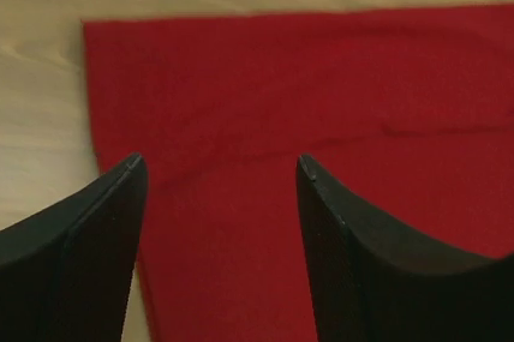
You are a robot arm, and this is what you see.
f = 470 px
> What's the straight-line gap from fingertip to the red cloth located at column 420, row 105 (meters)? A rough figure will do. Format: JSON
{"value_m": 0.27}
